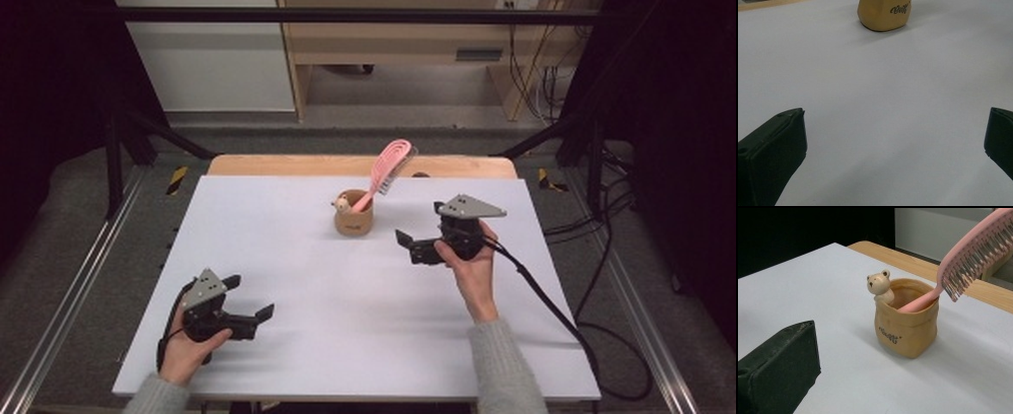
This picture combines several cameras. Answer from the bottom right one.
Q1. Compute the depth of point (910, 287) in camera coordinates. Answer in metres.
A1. 0.292

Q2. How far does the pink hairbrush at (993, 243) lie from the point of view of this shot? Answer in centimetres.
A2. 17.6

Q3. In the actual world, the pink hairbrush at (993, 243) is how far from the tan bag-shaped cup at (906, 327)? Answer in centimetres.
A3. 12.2

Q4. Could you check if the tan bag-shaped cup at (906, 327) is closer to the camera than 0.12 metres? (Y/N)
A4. N.

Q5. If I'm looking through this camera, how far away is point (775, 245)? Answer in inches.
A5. 53.3

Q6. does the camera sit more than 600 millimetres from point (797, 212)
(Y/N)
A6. Y.

